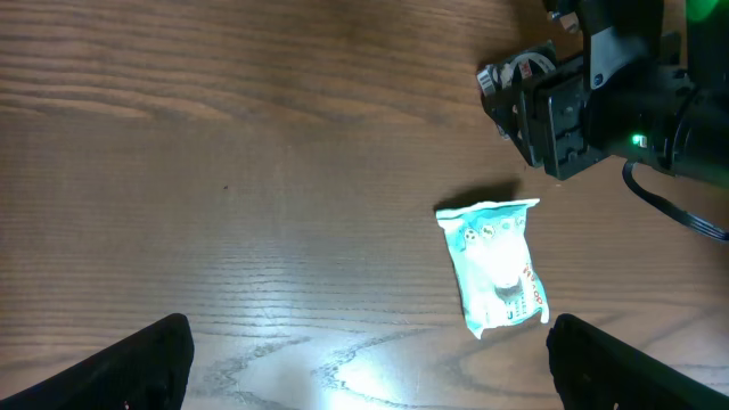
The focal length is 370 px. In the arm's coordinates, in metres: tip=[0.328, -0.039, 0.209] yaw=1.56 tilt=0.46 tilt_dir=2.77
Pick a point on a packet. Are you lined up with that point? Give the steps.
Packet: pixel (502, 289)
Spot straight below the gripper: (319, 238)
Error right in the picture ≈ 0.156 m
Error up in the picture ≈ -0.043 m
Picture right, in the arm's axes = (cos(yaw), sin(yaw)) = (cos(1.56), sin(1.56)) = (0.011, 1.000)
Picture up, in the arm's axes = (-sin(yaw), cos(yaw)) = (-1.000, 0.011)
Move = error right × picture right + error up × picture up = 0.156 × (0.011, 1.000) + (-0.043) × (-1.000, 0.011) = (0.045, 0.156) m
New position = tip + move = (0.328, -0.039) + (0.045, 0.156) = (0.373, 0.117) m
Length of the move = √(0.045² + 0.156²) = 0.162 m
Lined up (within 0.02 m)? 0.162 ≥ 0.02, so no
